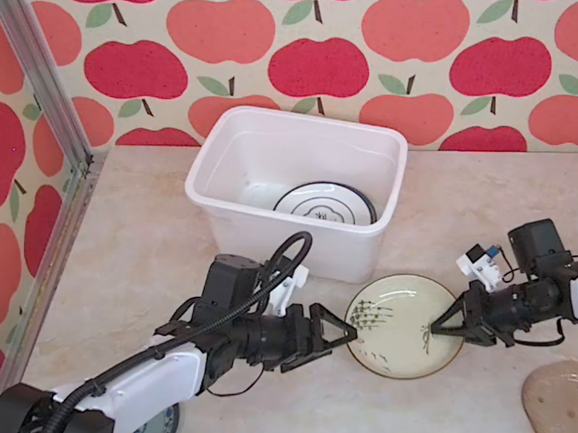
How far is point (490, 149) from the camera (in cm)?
122.5
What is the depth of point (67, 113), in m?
1.186
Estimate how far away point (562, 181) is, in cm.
119.8
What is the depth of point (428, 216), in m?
1.140
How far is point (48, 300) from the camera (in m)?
1.036
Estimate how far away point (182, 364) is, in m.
0.627
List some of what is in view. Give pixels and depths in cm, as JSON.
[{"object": "brown glass plate", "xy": [573, 407], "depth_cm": 90.8}]
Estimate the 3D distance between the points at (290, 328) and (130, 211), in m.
0.524
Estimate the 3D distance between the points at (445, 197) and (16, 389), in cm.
84.6
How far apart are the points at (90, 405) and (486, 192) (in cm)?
86.5
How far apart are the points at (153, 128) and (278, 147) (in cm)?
31.4
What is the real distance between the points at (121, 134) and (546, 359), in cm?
90.5
